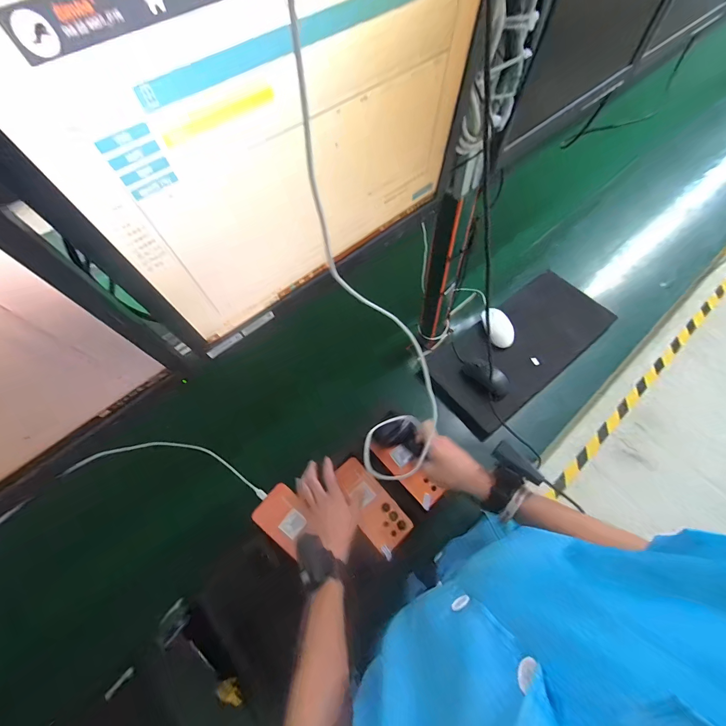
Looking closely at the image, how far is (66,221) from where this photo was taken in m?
0.186

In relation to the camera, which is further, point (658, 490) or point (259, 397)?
point (658, 490)

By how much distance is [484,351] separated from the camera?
0.781m

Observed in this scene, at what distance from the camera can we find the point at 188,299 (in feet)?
0.944

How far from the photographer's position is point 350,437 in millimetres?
661

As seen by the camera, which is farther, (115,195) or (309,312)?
(309,312)

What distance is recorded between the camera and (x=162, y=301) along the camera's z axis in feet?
0.885

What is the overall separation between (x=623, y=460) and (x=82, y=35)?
5.962ft

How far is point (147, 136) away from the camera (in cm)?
18.4

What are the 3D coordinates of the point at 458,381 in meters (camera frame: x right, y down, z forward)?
(0.225, 0.043, 0.764)

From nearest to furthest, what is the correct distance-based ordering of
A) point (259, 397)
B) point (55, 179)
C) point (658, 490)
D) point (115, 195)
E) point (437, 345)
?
1. point (55, 179)
2. point (115, 195)
3. point (259, 397)
4. point (437, 345)
5. point (658, 490)

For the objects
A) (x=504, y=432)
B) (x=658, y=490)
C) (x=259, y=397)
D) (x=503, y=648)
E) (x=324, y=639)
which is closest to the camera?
(x=503, y=648)

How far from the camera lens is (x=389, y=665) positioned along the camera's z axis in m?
0.303

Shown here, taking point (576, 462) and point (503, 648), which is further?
point (576, 462)

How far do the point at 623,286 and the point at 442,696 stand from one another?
1108 mm

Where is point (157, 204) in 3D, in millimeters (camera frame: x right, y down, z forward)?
(-135, -105, 214)

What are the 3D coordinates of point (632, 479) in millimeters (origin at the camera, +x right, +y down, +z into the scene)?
(1110, 482, 1337)

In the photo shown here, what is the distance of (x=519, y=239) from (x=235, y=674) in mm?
1265

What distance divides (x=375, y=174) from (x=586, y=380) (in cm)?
75.4

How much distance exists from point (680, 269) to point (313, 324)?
101.7cm

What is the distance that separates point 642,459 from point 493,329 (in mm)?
1136

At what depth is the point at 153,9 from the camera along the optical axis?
151mm

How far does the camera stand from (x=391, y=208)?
1.263ft
